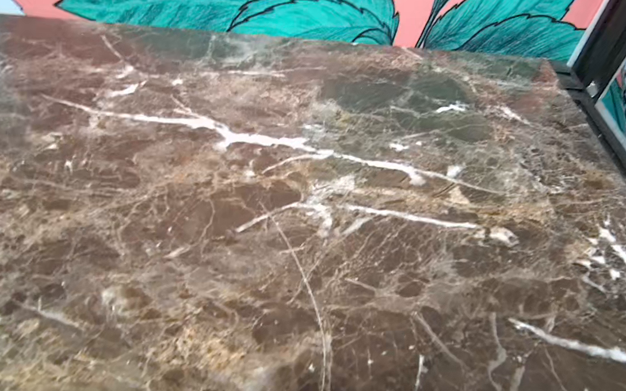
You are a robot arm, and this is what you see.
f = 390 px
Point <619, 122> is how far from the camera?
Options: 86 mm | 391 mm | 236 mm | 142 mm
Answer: 391 mm
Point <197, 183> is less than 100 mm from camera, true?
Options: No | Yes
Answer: No
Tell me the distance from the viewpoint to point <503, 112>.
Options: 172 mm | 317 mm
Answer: 317 mm
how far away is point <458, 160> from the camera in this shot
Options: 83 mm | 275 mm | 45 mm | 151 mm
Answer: 275 mm
